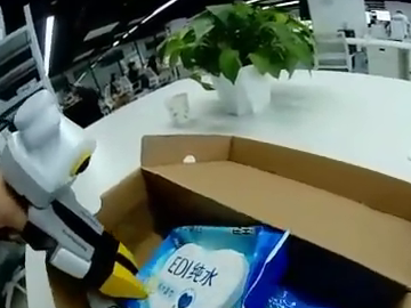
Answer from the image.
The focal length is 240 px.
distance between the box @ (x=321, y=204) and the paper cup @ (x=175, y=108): 55 cm
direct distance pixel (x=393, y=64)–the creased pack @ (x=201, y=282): 308 cm
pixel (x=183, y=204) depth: 23 cm
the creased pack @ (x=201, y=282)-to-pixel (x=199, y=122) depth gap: 53 cm
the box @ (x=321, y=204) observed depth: 20 cm
